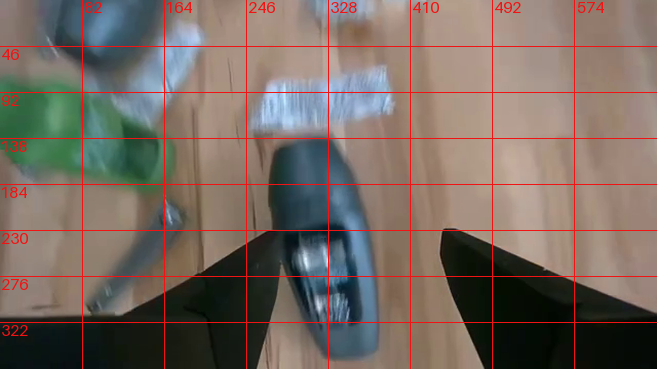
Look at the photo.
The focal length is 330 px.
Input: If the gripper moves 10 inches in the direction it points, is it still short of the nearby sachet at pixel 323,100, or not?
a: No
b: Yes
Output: a
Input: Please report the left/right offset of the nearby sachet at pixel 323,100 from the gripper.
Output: 0.7 inches left
